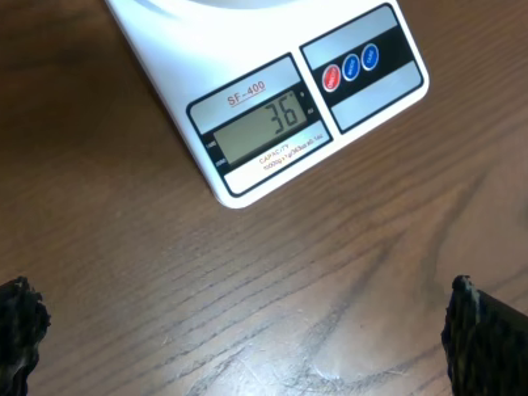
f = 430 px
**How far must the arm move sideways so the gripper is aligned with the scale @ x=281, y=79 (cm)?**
Right: 1.8 cm.

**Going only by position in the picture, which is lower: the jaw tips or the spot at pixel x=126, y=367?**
The spot at pixel x=126, y=367.

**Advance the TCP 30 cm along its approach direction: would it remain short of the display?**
No.

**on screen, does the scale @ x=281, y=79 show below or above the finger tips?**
Above.

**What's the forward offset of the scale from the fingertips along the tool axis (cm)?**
15.7 cm.

